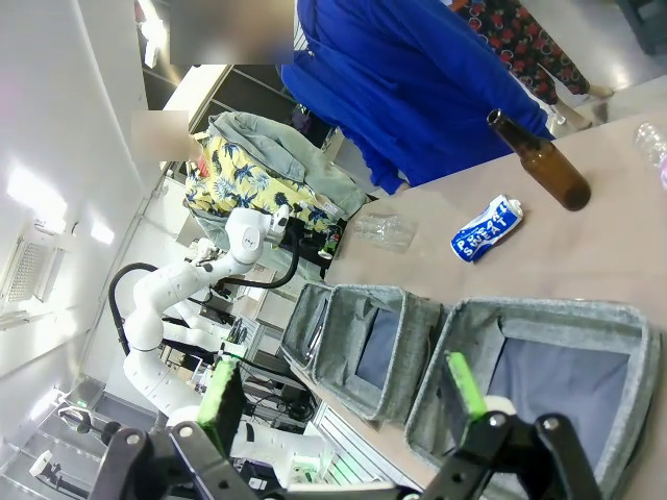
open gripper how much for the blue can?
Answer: 2.0 in.
